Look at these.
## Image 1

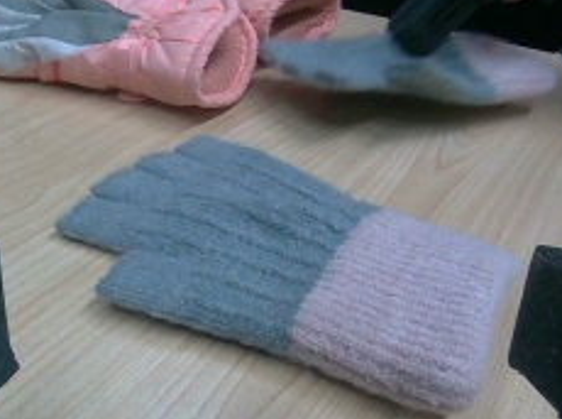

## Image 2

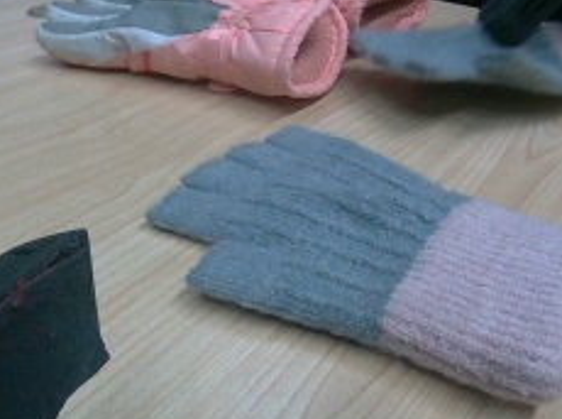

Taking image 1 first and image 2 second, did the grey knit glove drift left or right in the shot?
Right.
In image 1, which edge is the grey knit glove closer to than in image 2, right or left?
Left.
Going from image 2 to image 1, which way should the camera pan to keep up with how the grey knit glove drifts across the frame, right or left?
Left.
